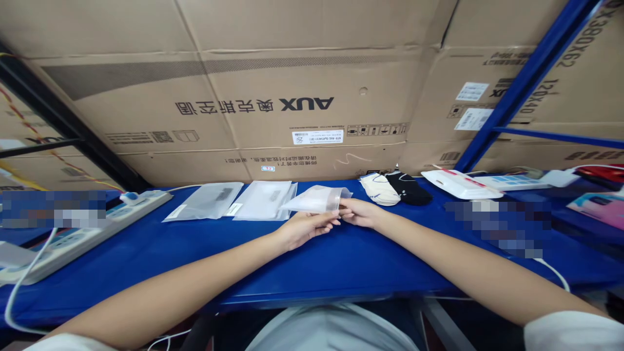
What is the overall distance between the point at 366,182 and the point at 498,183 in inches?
16.14

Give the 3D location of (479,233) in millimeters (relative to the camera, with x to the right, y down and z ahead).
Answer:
(378, 178, 365)

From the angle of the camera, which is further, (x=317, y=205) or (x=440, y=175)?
(x=440, y=175)

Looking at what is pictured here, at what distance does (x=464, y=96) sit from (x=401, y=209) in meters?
0.428

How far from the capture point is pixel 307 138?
45.1 centimetres

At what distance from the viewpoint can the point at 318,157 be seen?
19.89 inches

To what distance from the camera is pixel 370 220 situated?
0.313m

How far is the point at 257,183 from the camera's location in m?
0.544

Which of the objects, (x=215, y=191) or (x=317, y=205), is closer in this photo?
(x=317, y=205)

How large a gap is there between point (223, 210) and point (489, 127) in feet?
2.679

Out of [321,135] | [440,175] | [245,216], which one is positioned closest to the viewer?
[245,216]

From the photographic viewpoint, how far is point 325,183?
55.8 cm

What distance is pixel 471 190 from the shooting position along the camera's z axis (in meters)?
0.434

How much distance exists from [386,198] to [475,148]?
38.9cm

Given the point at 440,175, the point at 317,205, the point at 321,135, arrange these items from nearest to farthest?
the point at 317,205 → the point at 321,135 → the point at 440,175

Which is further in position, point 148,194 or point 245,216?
point 148,194

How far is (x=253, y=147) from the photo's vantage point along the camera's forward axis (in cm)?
47.6

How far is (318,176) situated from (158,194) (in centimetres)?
50.0

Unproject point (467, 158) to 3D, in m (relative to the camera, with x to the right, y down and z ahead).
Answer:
(0.515, -0.078, 0.537)

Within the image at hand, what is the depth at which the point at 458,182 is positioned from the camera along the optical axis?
0.461 meters

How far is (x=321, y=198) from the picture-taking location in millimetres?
353

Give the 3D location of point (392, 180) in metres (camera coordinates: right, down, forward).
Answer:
(0.254, 0.023, 0.525)

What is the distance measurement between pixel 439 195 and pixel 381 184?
0.158m
